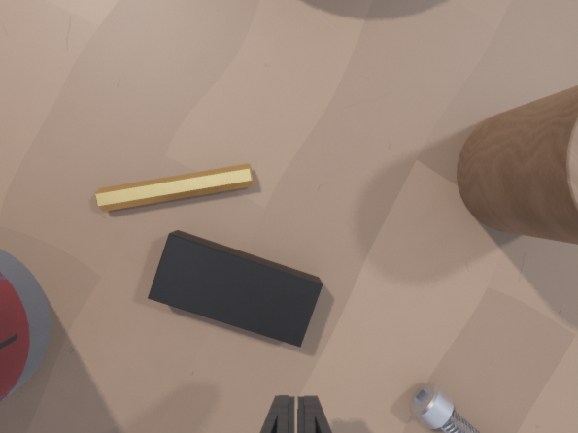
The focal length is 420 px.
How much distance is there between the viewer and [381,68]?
0.561ft

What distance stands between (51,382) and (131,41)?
0.466 ft

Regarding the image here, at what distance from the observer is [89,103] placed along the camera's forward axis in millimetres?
168

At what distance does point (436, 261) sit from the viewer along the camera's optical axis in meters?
0.18

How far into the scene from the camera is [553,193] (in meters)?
0.12

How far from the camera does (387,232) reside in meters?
0.17

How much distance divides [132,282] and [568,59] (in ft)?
0.66

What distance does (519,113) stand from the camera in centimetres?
14.3

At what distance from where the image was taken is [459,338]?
0.585 ft

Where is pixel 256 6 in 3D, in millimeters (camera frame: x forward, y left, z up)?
(168, 13, 83)

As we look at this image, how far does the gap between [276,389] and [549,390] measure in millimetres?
121

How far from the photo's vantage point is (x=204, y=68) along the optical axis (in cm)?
16.9

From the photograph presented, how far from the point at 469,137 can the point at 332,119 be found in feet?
0.19

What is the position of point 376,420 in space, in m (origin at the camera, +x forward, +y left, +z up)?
(0.179, -0.038, -0.089)
